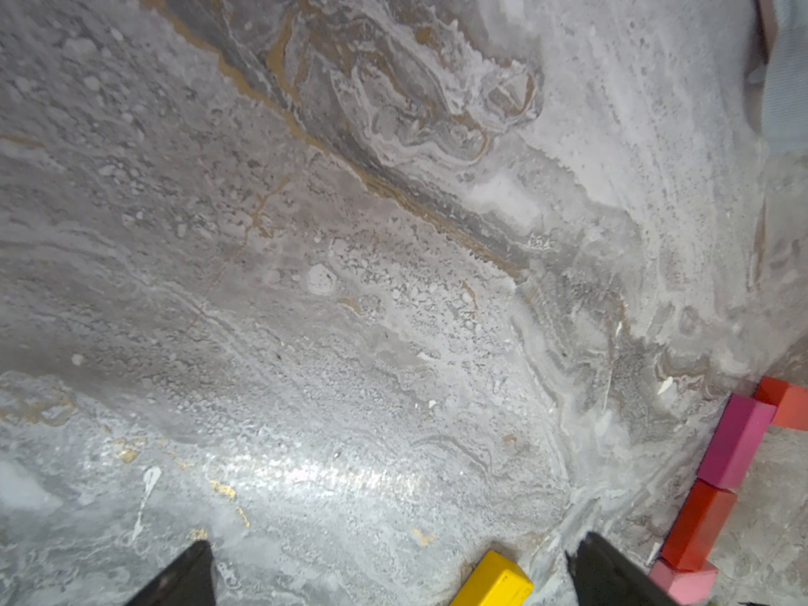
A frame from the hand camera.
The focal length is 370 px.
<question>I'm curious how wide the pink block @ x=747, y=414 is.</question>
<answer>29 millimeters</answer>
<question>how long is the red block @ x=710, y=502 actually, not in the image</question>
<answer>61 millimeters</answer>
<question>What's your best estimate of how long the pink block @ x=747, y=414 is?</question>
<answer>60 millimeters</answer>
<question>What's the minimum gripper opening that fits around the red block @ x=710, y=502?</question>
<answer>31 millimeters</answer>
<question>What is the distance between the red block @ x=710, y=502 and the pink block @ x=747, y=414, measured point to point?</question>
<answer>62 millimeters</answer>
